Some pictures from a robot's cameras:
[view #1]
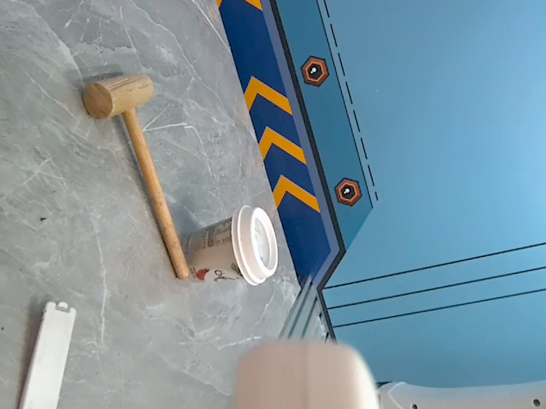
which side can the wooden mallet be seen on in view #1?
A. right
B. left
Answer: B. left
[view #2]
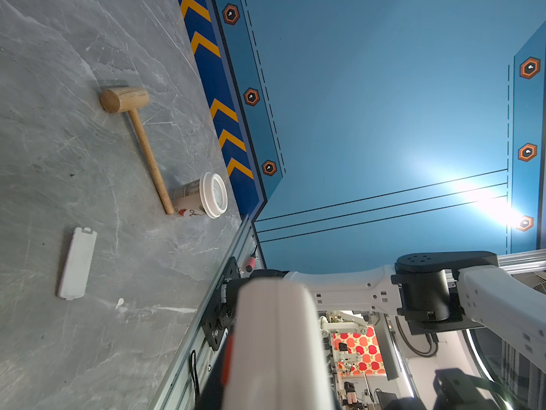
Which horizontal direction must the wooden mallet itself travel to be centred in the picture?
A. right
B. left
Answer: A. right
